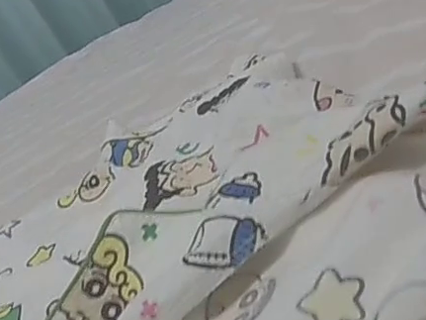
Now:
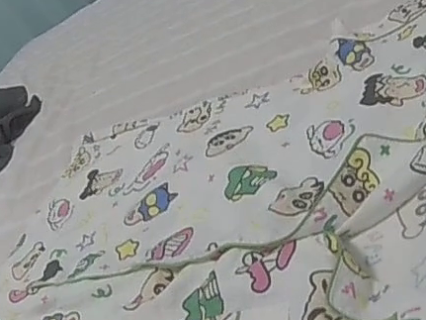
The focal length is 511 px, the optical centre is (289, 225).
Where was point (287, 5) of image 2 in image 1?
[69, 137]
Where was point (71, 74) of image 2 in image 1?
out of view
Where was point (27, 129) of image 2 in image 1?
out of view
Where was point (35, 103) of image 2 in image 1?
out of view
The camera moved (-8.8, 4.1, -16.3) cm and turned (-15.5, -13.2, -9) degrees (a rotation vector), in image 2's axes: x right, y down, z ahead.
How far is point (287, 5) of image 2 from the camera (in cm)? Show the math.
Match in image 1: (69, 137)
Lens distortion: too large to triangulate
Estimated depth ≈ 69.3 cm
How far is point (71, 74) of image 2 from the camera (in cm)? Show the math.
Match in image 1: out of view, so can't triangulate
Estimated depth ≈ 101.9 cm
